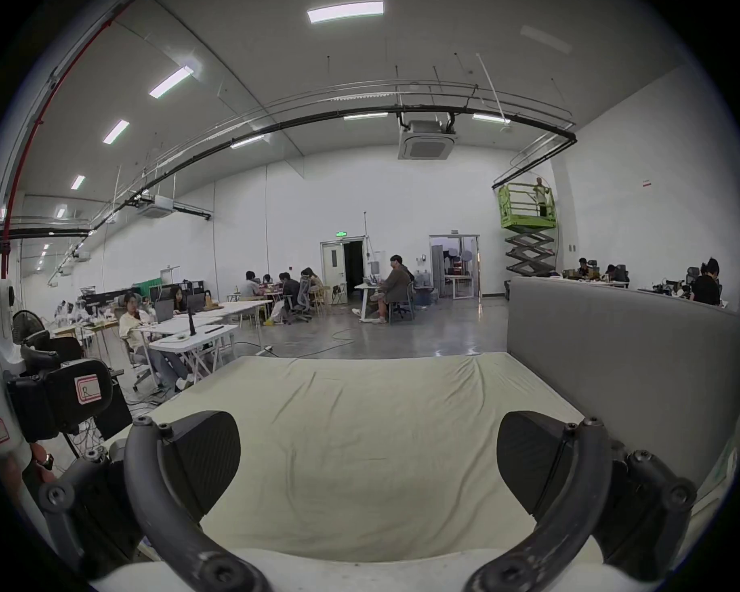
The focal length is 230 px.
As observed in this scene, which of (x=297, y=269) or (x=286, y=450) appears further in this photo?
(x=297, y=269)

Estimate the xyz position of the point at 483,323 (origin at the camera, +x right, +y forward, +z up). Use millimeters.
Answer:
(2157, 3997, -508)

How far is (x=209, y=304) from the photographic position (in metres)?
2.555

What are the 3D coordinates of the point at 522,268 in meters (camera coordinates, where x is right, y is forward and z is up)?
(4.613, 5.928, 0.845)

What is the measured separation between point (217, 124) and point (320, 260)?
5085mm

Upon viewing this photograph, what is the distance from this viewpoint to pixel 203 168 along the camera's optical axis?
588.4cm

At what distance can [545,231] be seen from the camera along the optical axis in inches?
221.50

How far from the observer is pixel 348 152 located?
22.212ft

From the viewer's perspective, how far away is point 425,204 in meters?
6.824

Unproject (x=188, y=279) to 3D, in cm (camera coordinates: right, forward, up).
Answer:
(-764.7, 772.8, 73.8)

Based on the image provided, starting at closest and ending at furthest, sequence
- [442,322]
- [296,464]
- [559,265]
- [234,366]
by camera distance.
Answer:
[296,464]
[234,366]
[442,322]
[559,265]

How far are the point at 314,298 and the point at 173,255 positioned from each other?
7886 millimetres

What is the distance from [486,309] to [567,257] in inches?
138.56

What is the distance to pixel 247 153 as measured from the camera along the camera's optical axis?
5.813 metres

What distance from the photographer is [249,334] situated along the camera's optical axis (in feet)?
13.582

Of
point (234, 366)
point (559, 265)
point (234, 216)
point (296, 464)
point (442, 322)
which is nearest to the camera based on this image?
point (296, 464)

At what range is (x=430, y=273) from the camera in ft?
23.143

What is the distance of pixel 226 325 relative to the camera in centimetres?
159.3

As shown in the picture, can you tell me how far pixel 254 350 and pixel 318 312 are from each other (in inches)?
116.28

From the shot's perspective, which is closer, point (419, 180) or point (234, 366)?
point (234, 366)

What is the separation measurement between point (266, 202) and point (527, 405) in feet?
28.199

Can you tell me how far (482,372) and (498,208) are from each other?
24.304 ft

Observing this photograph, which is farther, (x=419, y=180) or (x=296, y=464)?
(x=419, y=180)
